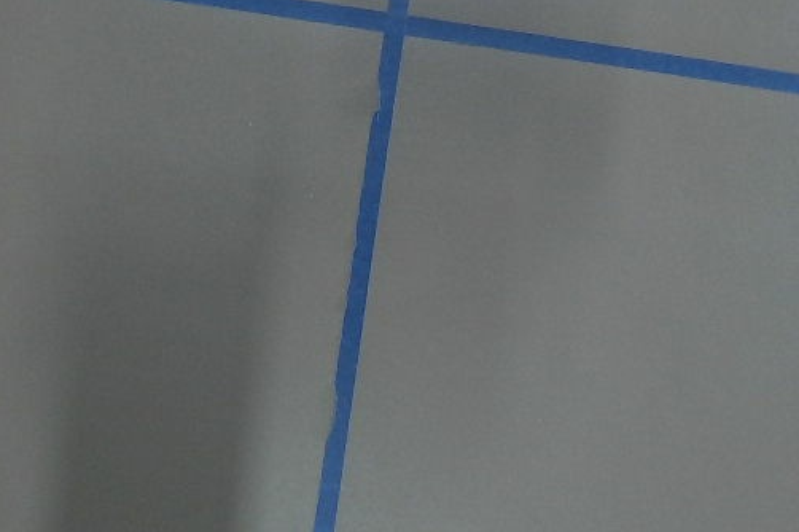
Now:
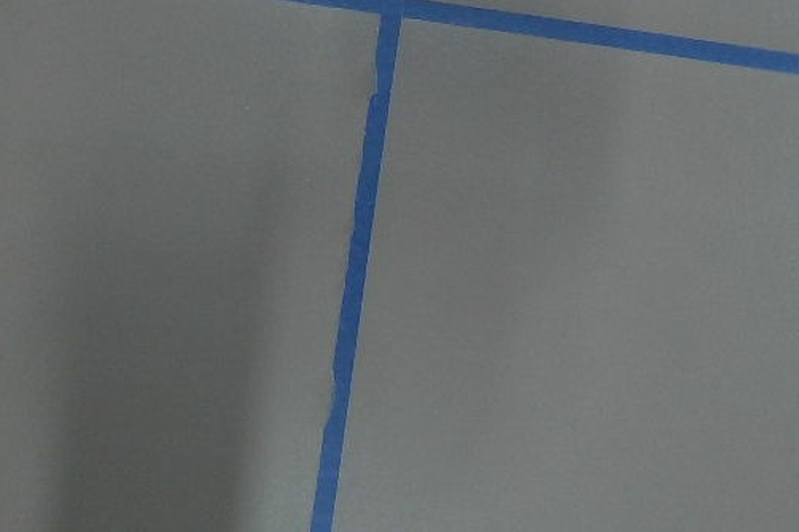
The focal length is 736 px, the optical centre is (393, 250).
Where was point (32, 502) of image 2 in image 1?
[36, 514]
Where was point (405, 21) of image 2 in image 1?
[407, 39]
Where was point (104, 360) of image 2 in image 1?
[108, 374]
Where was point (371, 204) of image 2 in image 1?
[373, 220]
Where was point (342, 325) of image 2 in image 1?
[344, 340]
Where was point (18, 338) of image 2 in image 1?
[22, 351]
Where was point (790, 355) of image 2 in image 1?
[787, 371]
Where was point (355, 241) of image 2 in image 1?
[357, 256]
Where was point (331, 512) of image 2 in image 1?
[333, 525]
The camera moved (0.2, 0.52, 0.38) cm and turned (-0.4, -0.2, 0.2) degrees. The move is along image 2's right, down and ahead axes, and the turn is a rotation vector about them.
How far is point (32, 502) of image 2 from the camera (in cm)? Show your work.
Same point in image 1: (36, 514)
Lens distortion: small
Corrected for the turn = (36, 514) rotated by (0.4, 0.2, -0.2) degrees = (41, 509)
Shift in x = 41 - 32 = 9 px, too small to triangulate
Depth by eye ≈ 34.5 cm
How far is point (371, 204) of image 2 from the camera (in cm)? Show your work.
Same point in image 1: (373, 220)
Lens distortion: small
Corrected for the turn = (373, 220) rotated by (0.4, 0.2, -0.2) degrees = (375, 215)
Shift in y = 215 - 204 = 11 px
Pixels from centre = 215 - 250 = -35 px
Depth = (focal length · move down - pixels from centre · move ahead) / shift = (736 · 0.52 - (-35) · 0.38) / 11 = (382.72 - (-13.3)) / 11 = 396.02 / 11 = 36.0 cm
